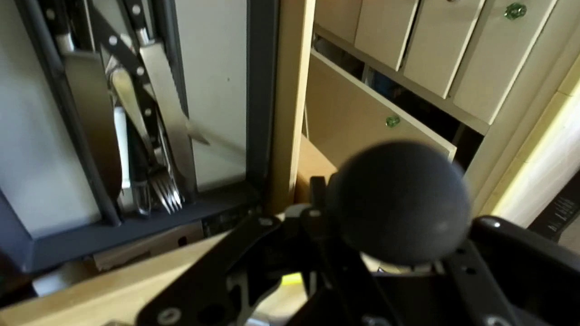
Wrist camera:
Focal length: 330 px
Q1. From where this photo was taken, how far away is point (130, 179)?
A1. 0.458 meters

Q2. From where this photo was taken, how far away is point (113, 146)?
A2. 0.410 meters

Q3. From where this photo was taken, how far away is point (133, 64)?
A3. 0.355 meters

